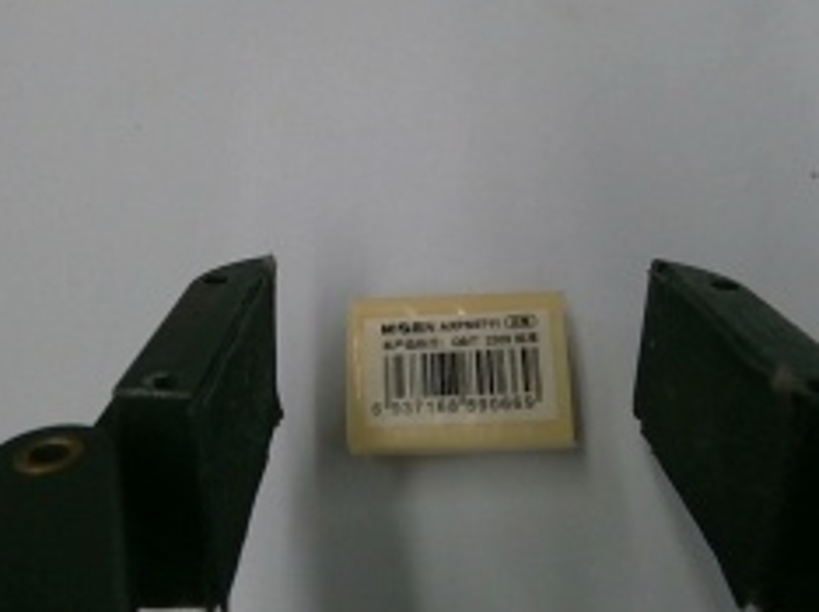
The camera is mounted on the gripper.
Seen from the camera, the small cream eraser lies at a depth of 11.1 cm.
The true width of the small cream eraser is 2.2 cm.
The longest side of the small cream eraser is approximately 3.2 cm.
